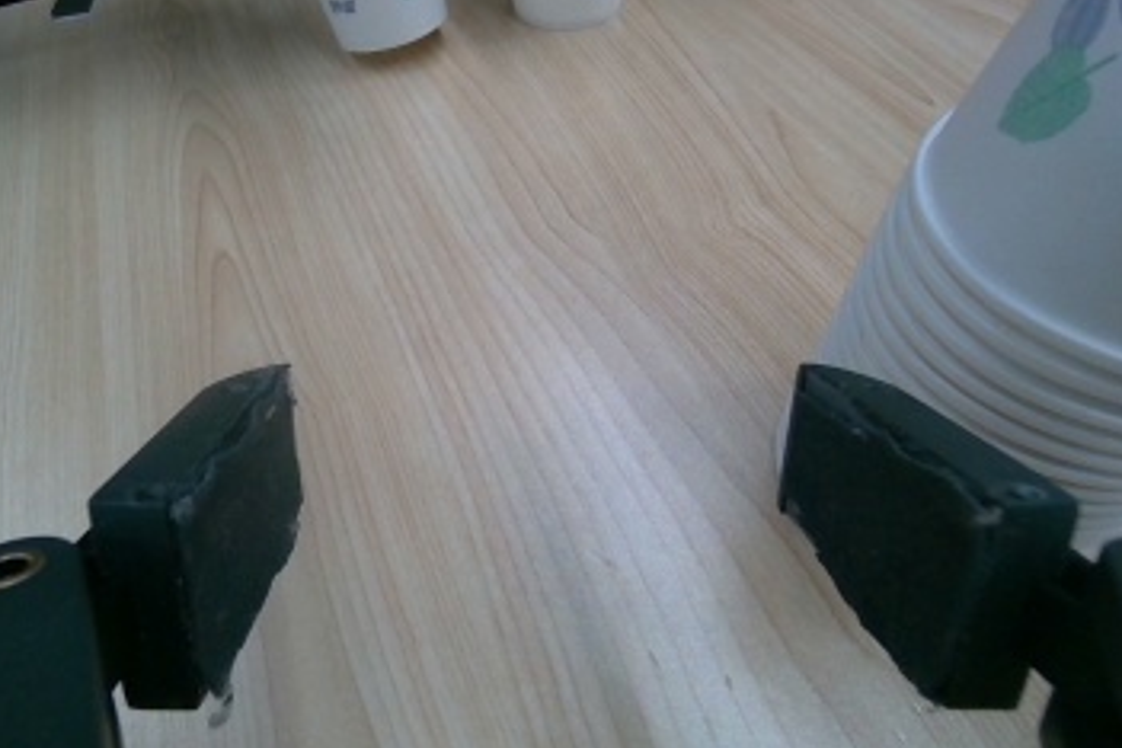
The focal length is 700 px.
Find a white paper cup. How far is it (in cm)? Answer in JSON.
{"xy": [375, 30], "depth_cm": 30.4}
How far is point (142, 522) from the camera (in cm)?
6.3
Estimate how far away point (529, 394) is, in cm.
21.4
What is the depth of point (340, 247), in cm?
25.9
